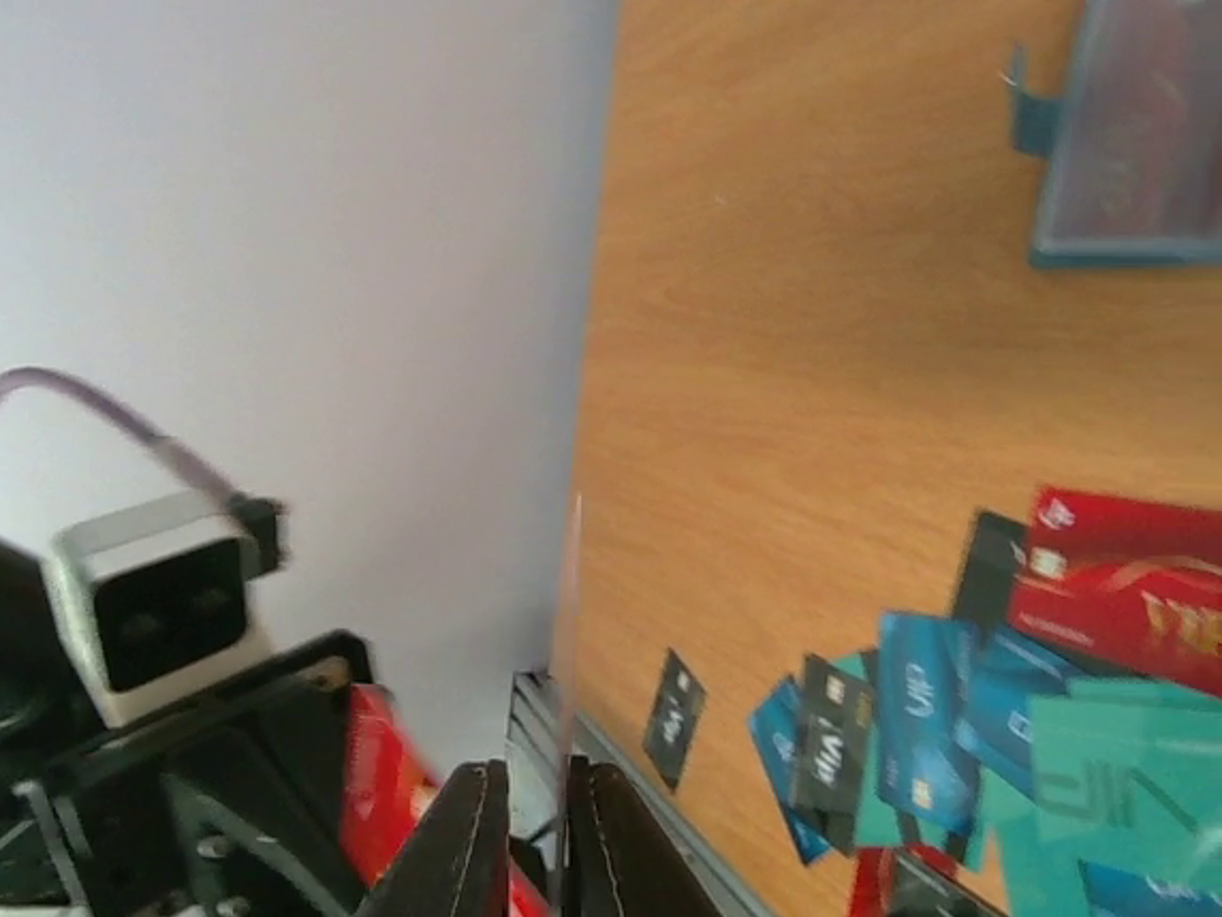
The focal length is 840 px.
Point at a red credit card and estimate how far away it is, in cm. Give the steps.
Pixel: (1120, 578)
Edges: (1112, 661), (1150, 503)
Size in the image = √((1150 − 1112)² + (661 − 503)²) = 163 px
Actual size ≈ 5.4 cm
Distance from the camera = focal length × actual size ÷ size in the image = 840 × 5.4 ÷ 163 = 27.8 cm
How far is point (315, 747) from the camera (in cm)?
22.9
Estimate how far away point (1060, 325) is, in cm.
30.5
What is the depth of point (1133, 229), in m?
0.27
